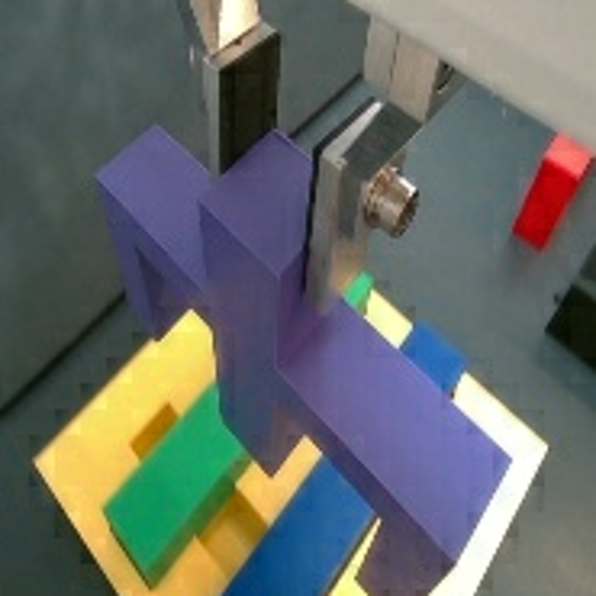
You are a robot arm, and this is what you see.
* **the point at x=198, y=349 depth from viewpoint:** 345 mm
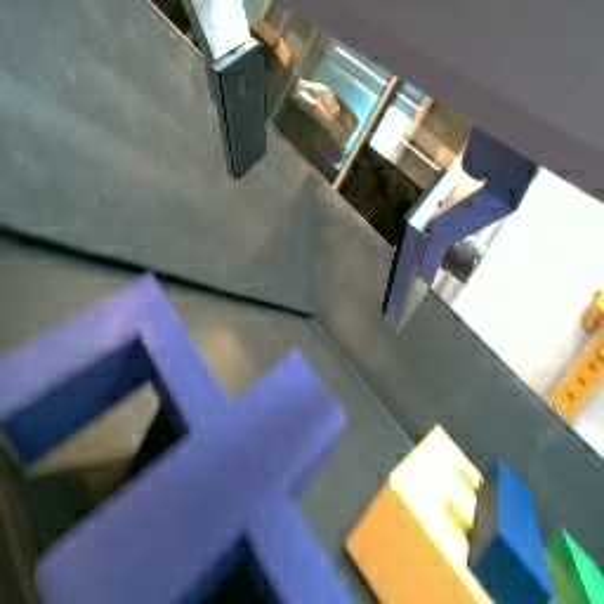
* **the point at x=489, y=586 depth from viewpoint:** 223 mm
